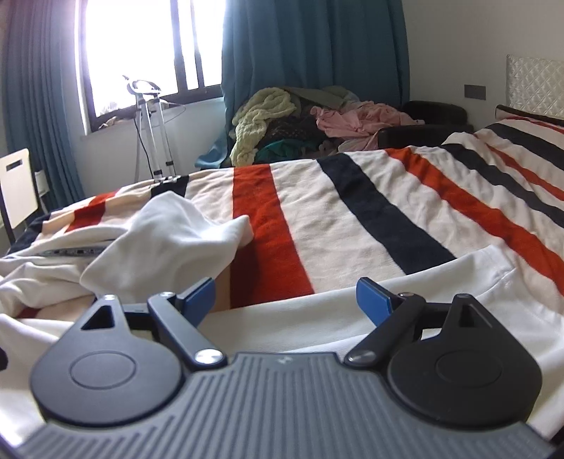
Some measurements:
How far is it from the striped bed near (x=370, y=212) over to the surface at (x=372, y=122) (m)?
1.051m
If I drew a straight line from the surface at (x=304, y=293) to the surface at (x=396, y=343), how long would it be (m)?
0.220m
Am I right that the surface at (x=146, y=119) is closer to the camera than the surface at (x=114, y=155), or not? (Y/N)
Y
